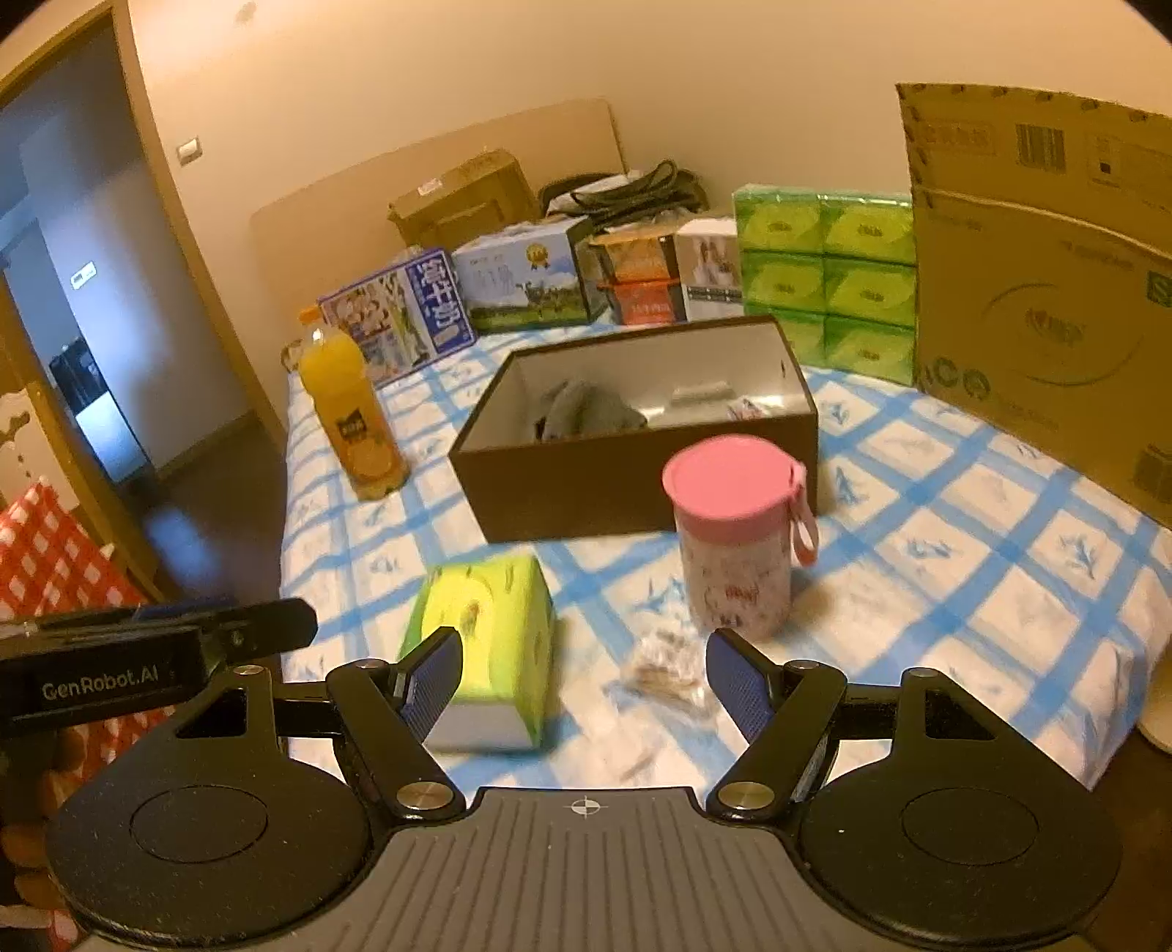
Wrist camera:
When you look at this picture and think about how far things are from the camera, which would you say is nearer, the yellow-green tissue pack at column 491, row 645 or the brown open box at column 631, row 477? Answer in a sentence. Of the yellow-green tissue pack at column 491, row 645 and the brown open box at column 631, row 477, the shallower in depth is the yellow-green tissue pack.
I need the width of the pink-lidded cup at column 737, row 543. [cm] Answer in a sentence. The true width of the pink-lidded cup at column 737, row 543 is 9.9 cm.
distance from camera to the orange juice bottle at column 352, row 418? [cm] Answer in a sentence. From the lens, the orange juice bottle at column 352, row 418 is about 65.5 cm away.
